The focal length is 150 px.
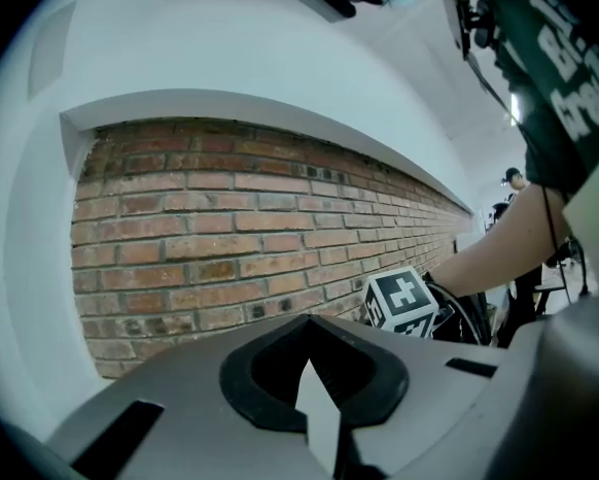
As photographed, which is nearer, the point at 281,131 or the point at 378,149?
the point at 281,131

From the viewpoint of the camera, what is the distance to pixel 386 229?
2.189 ft

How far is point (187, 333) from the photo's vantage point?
0.30 meters

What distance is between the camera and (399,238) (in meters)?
0.71

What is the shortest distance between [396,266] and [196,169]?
0.88 m

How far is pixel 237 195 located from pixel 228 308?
0.29 meters

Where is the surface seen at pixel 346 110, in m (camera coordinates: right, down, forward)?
(0.153, -0.432, 0.419)

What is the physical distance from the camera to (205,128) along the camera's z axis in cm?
36.6

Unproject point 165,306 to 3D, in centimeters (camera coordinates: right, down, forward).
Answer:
(-31.8, 15.5, 28.4)

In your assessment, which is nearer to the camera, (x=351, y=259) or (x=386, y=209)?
(x=351, y=259)

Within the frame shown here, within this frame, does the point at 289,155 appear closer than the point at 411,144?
Yes

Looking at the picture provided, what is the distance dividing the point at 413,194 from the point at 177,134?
3.996 ft

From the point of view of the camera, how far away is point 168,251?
1.003ft

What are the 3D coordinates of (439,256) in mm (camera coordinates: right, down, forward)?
(1149, 135, 1004)

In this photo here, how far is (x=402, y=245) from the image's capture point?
724 millimetres

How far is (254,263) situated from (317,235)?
0.21 meters

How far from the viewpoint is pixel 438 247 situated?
1009 mm

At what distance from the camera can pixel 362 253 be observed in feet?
1.89

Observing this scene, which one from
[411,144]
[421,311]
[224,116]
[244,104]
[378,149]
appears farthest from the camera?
[411,144]

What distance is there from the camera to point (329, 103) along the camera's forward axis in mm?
389

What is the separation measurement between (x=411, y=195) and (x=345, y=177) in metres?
0.59

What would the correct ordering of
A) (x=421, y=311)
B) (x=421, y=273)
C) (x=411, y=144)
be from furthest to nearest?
(x=421, y=273) → (x=411, y=144) → (x=421, y=311)

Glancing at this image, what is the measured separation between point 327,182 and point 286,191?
0.561 ft
